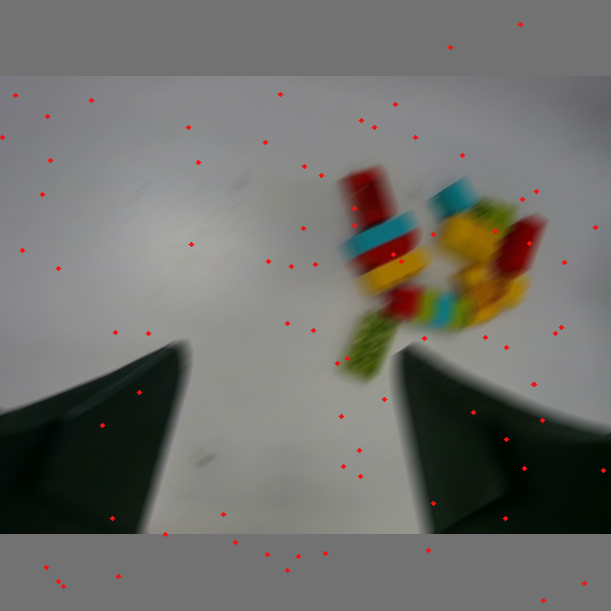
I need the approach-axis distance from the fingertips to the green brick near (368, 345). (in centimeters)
13.2 cm
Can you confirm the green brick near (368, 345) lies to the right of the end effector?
Yes
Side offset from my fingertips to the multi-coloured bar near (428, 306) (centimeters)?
Right by 13.1 cm
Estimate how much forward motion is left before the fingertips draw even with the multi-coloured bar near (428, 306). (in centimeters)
15.9 cm
